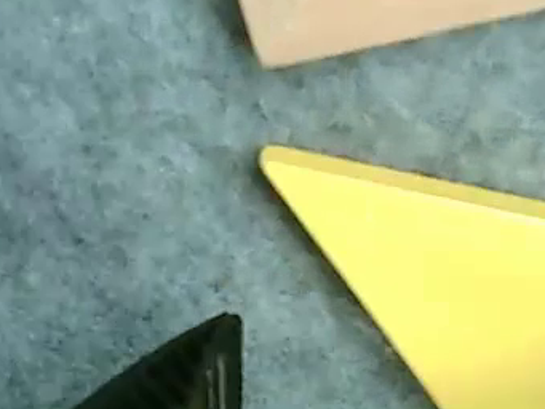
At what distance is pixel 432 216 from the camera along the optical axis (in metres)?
0.113

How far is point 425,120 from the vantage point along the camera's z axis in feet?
0.380

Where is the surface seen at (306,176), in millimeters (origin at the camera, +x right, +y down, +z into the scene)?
(5, -4, 113)

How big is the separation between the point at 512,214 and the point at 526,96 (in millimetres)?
19

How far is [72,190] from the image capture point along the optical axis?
0.128m

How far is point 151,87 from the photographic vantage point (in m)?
0.118

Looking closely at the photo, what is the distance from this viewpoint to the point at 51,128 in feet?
0.404

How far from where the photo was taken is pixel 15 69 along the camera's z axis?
119 millimetres

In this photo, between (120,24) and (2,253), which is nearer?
(120,24)

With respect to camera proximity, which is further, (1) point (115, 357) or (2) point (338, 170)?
(1) point (115, 357)

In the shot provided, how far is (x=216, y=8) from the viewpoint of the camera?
0.365ft

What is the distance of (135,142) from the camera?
12.3cm

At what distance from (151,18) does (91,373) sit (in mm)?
73

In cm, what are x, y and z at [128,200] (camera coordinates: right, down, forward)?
(-2.5, -0.1, 12.8)

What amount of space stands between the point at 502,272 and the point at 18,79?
3.36 inches

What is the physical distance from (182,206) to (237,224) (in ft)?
0.033

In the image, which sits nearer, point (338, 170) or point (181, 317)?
point (338, 170)
